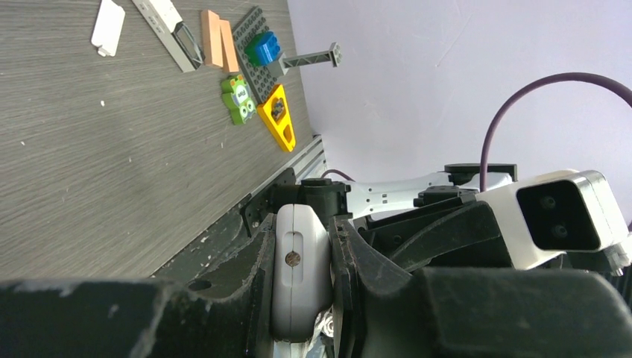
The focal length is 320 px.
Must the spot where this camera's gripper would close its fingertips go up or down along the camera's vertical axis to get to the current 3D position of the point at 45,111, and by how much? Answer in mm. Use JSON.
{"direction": "up", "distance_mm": 77}

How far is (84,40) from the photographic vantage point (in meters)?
0.303

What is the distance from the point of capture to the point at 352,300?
7.6cm

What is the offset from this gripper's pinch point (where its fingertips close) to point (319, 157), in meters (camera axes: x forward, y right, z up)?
(0.709, 0.012, 0.077)

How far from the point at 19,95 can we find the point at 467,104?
29.48 inches

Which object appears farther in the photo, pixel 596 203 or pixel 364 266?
pixel 596 203

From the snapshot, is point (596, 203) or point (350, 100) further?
point (350, 100)

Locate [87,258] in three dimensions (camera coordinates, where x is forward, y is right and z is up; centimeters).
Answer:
(30.0, -21.5, -7.4)

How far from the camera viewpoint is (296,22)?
2.499 ft

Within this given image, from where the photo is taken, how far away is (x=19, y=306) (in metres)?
0.032

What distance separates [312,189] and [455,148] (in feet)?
1.369

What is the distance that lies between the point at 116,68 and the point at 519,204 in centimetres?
38.6

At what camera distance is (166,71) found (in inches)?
15.49

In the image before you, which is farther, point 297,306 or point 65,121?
point 65,121

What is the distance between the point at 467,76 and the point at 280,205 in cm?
49.1

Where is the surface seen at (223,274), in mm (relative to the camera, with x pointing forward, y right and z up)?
(78, -22, -23)

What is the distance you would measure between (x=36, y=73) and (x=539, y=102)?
2.707 ft

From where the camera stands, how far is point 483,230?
0.638 feet

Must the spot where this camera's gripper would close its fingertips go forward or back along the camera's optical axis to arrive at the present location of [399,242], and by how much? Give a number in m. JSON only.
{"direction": "forward", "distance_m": 0.071}

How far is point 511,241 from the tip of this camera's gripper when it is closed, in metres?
0.142

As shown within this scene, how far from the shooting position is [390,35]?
710 millimetres

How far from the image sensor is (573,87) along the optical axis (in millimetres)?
649

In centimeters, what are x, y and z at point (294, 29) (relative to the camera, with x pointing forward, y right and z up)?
(77.0, -5.1, 36.1)

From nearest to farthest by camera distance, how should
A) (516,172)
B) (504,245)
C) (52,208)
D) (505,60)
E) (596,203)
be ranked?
(596,203) < (504,245) < (52,208) < (516,172) < (505,60)

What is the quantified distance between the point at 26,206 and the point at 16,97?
0.288ft

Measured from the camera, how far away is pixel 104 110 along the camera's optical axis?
0.320m

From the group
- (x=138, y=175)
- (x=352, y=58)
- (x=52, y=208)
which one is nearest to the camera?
(x=52, y=208)
